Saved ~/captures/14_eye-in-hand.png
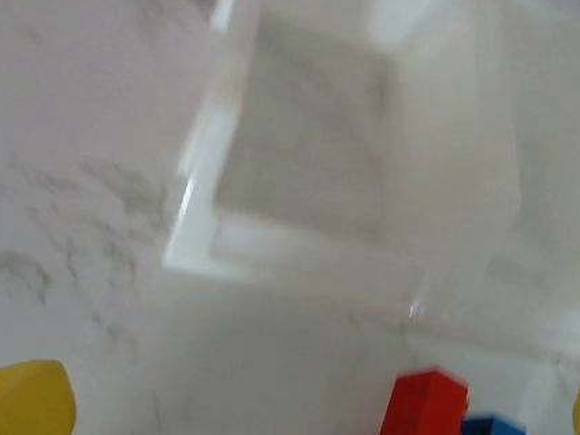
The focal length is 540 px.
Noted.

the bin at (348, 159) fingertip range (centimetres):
20.8
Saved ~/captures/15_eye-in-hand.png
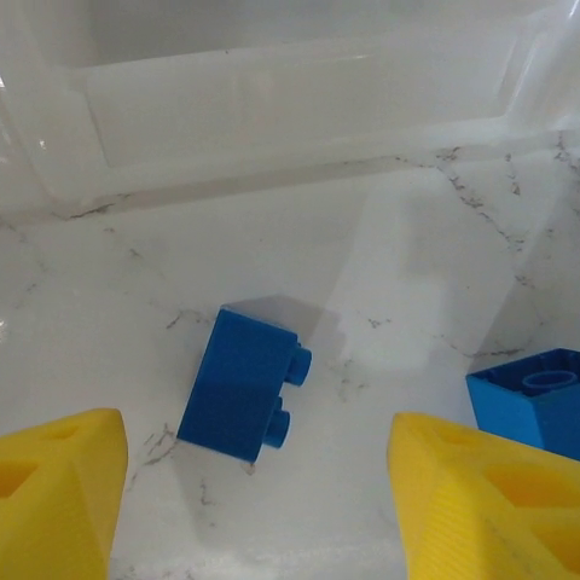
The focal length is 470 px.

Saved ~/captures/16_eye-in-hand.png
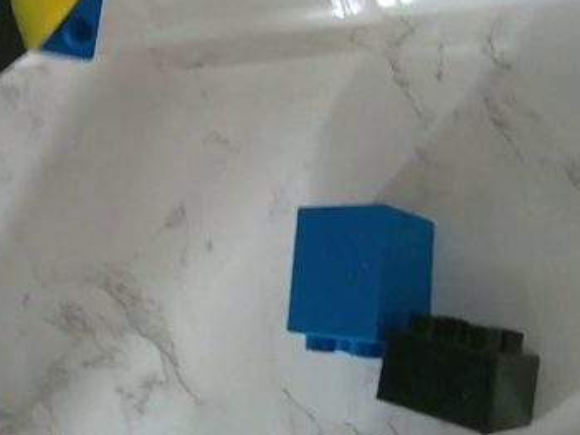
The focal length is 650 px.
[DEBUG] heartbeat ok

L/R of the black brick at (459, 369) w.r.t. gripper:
right
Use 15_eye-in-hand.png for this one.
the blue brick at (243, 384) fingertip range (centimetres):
1.5
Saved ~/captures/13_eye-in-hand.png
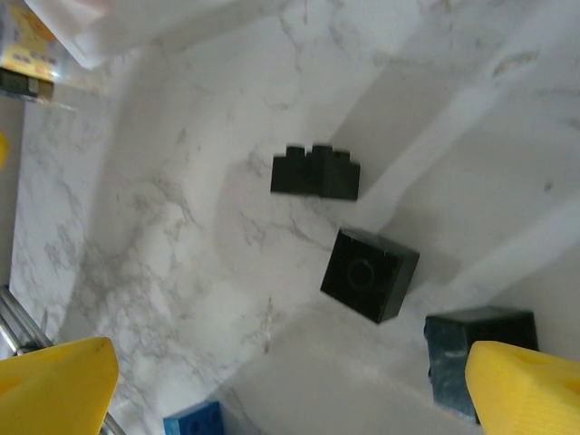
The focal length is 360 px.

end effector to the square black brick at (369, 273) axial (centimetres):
5.8
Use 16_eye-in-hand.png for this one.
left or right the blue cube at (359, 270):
right
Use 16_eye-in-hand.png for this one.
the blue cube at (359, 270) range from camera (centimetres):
18.4
